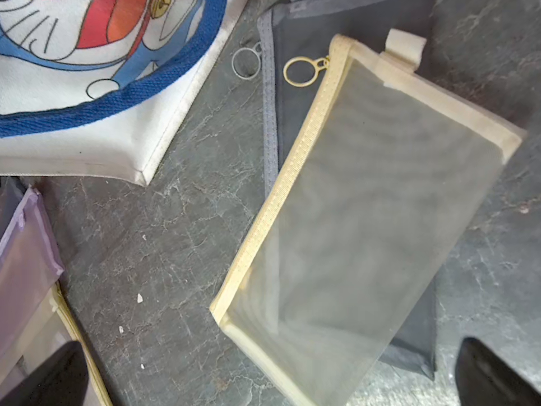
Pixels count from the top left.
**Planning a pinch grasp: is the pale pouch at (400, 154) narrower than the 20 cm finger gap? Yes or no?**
yes

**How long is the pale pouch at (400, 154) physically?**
9.1 in

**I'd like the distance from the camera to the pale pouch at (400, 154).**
9.5 in

